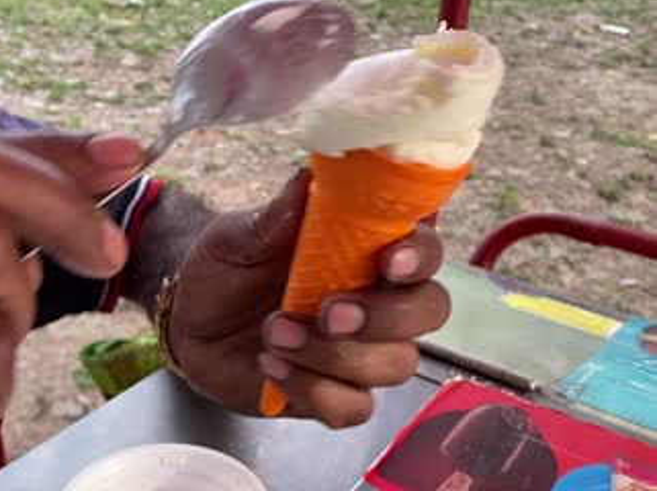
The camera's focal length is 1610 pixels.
<question>From where this photo was taken, how far away is the metal spoon in cm? Answer in JSON.</question>
<answer>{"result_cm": 53.2}</answer>
<question>From where this photo was taken, how far away is the white ice cream swirl in cm? Answer in JSON.</question>
<answer>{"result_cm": 53.0}</answer>
<question>From where this photo was taken, how far away is the orange waffle cone seen at 355,228 in cm? Answer in JSON.</question>
<answer>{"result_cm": 55.1}</answer>
<question>From where this photo was taken, how far away is the spot at 179,211 in cm? Answer in JSON.</question>
<answer>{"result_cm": 80.9}</answer>
<question>From where this photo was taken, how far away is the spot at 267,107 in cm? Answer in JSON.</question>
<answer>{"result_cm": 53.0}</answer>
<question>From where this photo was taken, how far away is the spot at 271,43 in cm? Answer in JSON.</question>
<answer>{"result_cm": 53.4}</answer>
<question>Please estimate how far the orange waffle cone seen at 355,228 lies from the metal spoon seen at 254,68. Answer in cm. Answer in JSON.</question>
<answer>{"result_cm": 6.6}</answer>
<question>What's the as-the-crow-flies distance from the white ice cream swirl seen at 410,101 to the spot at 267,107 in cm? Answer in JSON.</question>
<answer>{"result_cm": 4.7}</answer>
